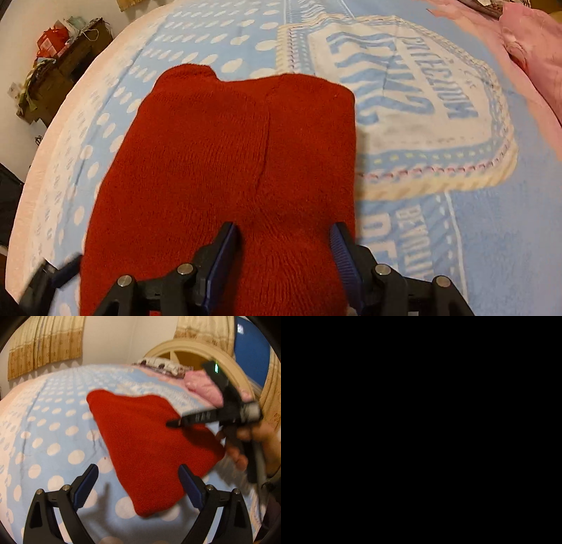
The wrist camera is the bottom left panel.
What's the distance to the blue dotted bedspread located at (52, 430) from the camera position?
Depth: 18.6 centimetres.

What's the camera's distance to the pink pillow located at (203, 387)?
It's about 52.3 centimetres away.

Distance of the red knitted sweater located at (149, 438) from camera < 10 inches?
yes

